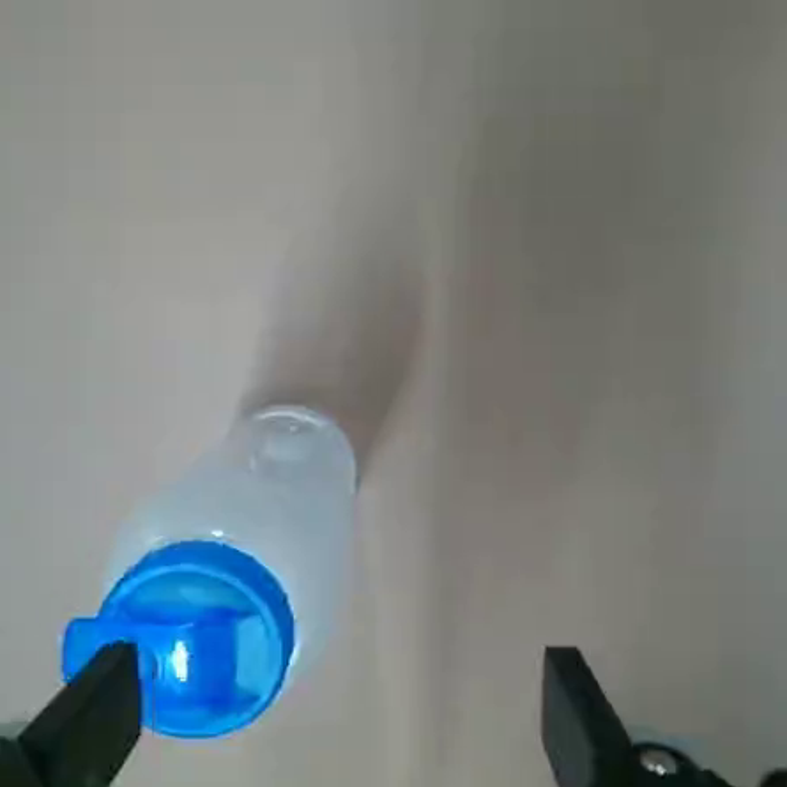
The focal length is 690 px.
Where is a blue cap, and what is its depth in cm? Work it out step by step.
Location: (204, 611)
Edges: (111, 590), (279, 687)
Apparent size = √((279 - 111)² + (687 - 590)²) = 194 px
Physical size ≈ 6.1 cm
Depth = focal length · physical size / apparent size = 690 · 6.1 / 194 = 21.7 cm
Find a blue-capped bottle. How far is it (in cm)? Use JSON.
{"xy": [230, 561], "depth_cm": 22.2}
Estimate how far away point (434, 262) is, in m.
0.424
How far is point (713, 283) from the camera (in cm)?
43.0
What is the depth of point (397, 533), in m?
0.452
